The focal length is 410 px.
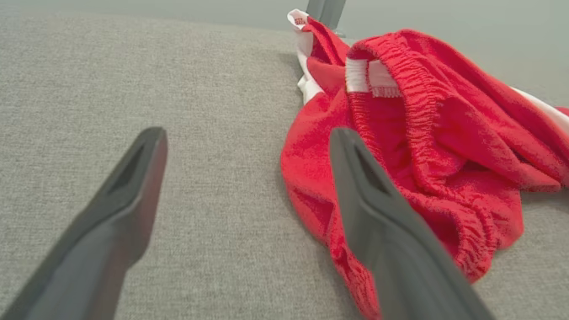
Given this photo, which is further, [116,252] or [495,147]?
[495,147]

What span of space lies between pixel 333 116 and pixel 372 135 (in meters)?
0.024

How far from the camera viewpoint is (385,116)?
0.235 meters

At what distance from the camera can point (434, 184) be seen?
0.221 meters

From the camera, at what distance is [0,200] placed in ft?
0.624

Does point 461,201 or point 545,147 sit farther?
point 545,147

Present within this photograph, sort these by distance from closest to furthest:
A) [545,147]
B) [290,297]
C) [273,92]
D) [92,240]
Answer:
[92,240]
[290,297]
[545,147]
[273,92]

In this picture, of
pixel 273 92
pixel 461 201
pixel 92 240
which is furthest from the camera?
pixel 273 92

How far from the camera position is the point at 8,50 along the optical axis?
0.284 meters

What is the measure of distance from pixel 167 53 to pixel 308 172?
6.99 inches

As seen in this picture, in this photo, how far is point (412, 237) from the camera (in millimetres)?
78

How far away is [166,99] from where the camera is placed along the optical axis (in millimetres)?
276

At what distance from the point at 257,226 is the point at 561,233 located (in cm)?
18.9

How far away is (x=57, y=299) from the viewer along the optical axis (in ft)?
0.201

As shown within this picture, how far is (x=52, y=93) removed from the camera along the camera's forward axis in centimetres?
25.6

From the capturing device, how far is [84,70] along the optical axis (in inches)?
11.13

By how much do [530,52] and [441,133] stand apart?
0.870 m

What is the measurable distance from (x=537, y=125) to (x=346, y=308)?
0.162 meters

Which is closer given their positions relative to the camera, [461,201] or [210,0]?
[461,201]

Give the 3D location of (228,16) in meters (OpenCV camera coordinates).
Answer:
(-0.097, -0.255, 0.702)

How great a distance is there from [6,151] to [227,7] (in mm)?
549

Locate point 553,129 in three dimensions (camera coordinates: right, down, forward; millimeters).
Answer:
(158, -19, 258)

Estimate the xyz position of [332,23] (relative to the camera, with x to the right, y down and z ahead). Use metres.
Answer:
(0.091, -0.260, 0.770)
